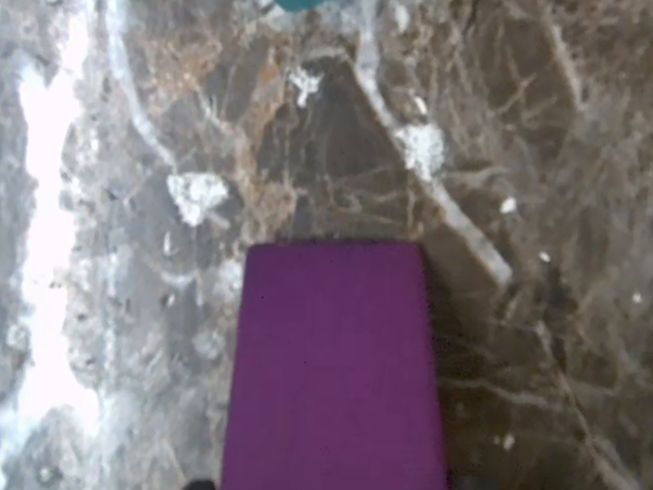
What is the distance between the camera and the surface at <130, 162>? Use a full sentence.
The camera is separated from the surface at <130, 162> by 11.7 cm.
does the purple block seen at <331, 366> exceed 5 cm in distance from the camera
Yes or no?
Yes
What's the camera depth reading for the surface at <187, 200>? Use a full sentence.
Relative to the camera, the surface at <187, 200> sits at a depth of 11.7 cm.
